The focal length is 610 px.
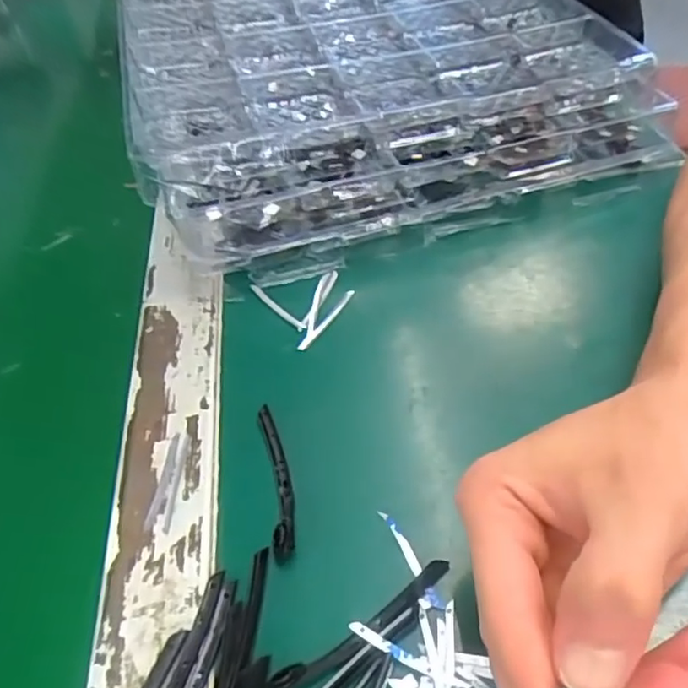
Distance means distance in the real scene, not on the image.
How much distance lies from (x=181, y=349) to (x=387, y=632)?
0.572ft

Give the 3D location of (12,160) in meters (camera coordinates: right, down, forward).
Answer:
(-0.412, -0.233, 0.890)

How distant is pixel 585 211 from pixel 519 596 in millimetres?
266

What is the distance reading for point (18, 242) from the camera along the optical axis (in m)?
0.967

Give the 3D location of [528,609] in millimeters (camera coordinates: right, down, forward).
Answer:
(50, 70, 152)

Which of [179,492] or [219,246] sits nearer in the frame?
[179,492]

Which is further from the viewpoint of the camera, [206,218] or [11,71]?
[11,71]

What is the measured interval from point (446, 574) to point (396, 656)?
0.035 metres

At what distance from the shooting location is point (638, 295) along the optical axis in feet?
1.131

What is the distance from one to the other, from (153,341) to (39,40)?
2.262 ft

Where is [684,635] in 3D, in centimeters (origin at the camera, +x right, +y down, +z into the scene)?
(8.7, 7.5, 14.0)

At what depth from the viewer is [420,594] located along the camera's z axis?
0.714 ft

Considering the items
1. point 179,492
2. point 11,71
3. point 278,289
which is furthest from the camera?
point 11,71

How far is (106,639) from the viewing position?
0.750ft

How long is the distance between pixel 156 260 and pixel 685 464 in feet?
0.982

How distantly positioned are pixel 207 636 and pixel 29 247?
88.0cm

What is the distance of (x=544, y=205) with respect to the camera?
35.7 centimetres

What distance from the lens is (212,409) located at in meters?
0.292

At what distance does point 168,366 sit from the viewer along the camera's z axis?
1.027 ft

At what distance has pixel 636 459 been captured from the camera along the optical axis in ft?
0.524

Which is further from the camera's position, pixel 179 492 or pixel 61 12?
pixel 61 12

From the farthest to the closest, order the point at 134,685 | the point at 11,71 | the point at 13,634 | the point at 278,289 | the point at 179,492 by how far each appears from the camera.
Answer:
the point at 13,634
the point at 11,71
the point at 278,289
the point at 179,492
the point at 134,685

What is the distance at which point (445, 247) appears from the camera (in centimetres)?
35.3
